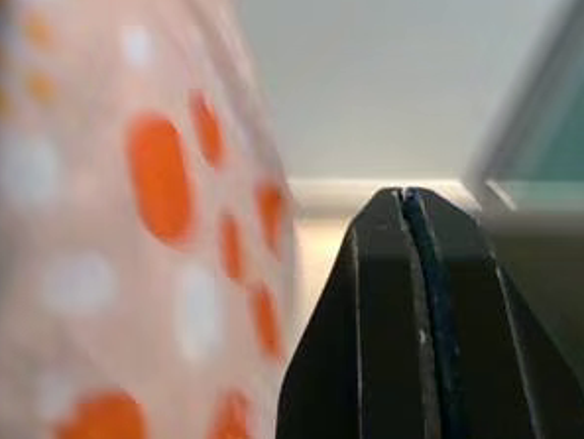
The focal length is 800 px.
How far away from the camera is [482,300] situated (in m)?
0.079

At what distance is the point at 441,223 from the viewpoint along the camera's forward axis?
0.088 m

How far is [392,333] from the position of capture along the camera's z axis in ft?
0.257

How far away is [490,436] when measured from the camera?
6.9cm

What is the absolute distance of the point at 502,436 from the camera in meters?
0.069

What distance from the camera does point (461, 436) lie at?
0.070 meters

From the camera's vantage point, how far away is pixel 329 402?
7.7 cm

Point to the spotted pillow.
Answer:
(105, 298)
